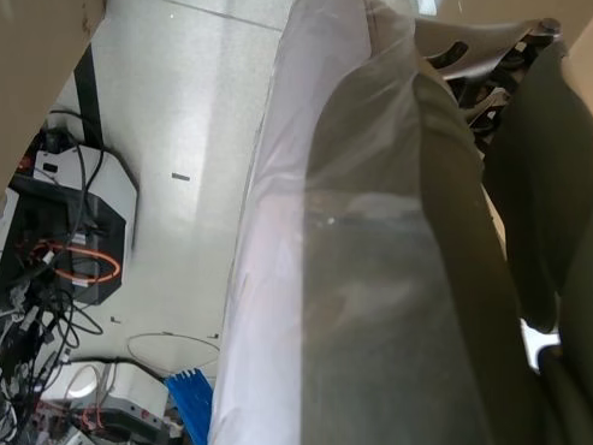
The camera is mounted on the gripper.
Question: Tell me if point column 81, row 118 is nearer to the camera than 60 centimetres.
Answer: no

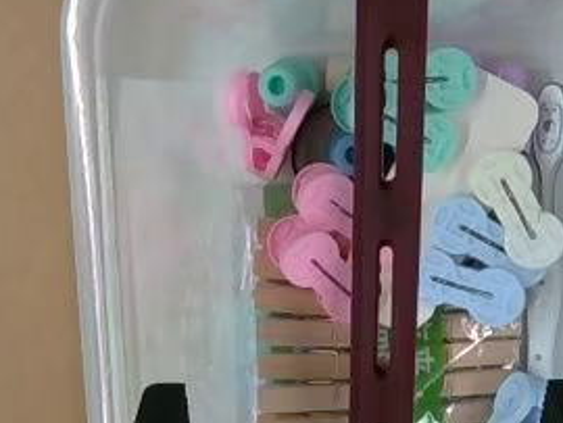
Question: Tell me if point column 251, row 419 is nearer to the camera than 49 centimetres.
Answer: yes

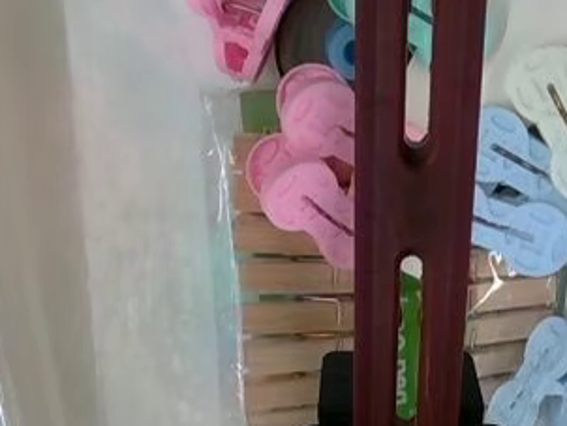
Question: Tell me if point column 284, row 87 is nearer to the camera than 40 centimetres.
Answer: yes

